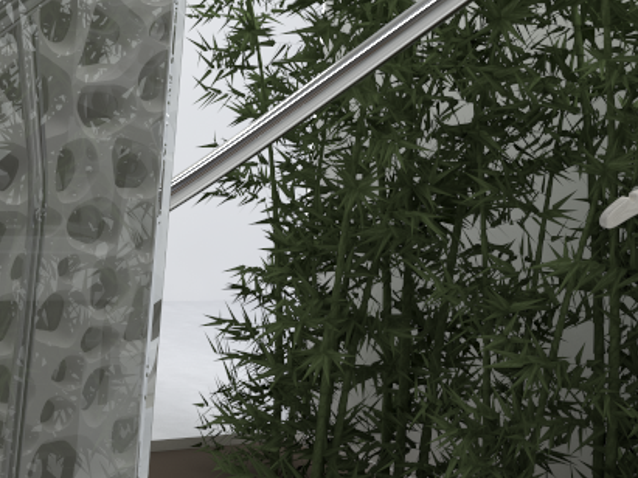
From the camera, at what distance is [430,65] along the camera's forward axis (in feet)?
14.1

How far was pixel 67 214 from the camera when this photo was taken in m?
1.58

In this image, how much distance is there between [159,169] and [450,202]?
3.03 metres

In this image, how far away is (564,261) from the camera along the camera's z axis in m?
3.86

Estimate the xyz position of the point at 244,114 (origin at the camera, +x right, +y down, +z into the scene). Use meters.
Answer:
(-0.32, -0.54, 5.92)

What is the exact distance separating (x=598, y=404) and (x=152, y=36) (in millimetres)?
2627

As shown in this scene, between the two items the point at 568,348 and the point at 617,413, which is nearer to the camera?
the point at 617,413

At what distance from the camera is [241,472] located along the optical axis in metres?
4.39

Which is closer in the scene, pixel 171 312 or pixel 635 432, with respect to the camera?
pixel 635 432

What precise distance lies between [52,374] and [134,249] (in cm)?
18

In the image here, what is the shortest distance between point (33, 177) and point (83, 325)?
0.19m

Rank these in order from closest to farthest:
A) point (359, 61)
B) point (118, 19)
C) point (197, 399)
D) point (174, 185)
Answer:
1. point (118, 19)
2. point (359, 61)
3. point (174, 185)
4. point (197, 399)

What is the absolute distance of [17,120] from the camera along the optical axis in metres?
1.53

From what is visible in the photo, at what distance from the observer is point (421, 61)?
14.9 ft

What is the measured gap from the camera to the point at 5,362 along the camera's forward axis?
5.11ft

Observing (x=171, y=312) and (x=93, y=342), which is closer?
(x=93, y=342)

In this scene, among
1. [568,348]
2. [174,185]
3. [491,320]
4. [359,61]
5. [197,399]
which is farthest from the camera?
[197,399]

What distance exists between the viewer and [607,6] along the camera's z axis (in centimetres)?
390

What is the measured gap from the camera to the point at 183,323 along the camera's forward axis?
899 centimetres

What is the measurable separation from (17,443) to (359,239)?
10.3 feet

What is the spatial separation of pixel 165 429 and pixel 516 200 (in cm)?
245

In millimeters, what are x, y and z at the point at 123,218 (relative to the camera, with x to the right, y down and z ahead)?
(-233, -25, 1628)

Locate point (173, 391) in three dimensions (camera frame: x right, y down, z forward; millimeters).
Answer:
(-726, 755, 6866)
